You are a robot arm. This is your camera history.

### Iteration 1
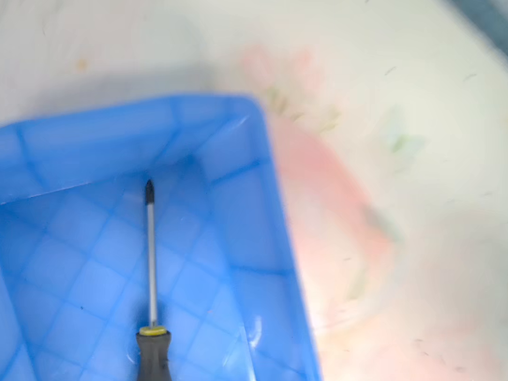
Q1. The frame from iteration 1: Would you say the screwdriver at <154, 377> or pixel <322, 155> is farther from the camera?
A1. Pixel <322, 155>


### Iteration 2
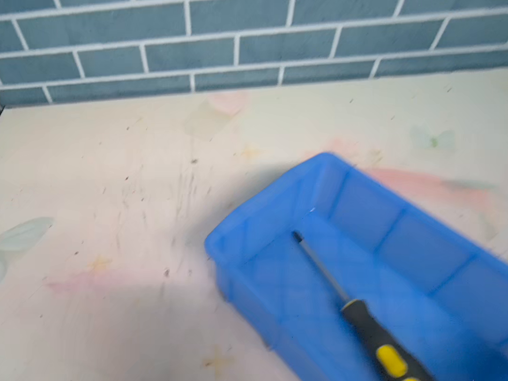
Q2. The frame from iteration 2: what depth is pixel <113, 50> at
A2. 421 mm

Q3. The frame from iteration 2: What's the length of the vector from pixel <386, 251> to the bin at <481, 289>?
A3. 63 mm

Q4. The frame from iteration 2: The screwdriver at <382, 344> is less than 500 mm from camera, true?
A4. Yep

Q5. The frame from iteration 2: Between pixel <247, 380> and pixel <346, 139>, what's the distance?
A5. 270 mm

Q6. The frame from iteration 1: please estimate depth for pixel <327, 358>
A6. 234 mm

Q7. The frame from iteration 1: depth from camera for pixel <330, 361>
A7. 235 mm

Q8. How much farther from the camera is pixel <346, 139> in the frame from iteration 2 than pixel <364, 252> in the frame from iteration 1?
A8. 127 mm

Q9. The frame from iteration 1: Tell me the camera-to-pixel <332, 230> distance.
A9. 249 mm

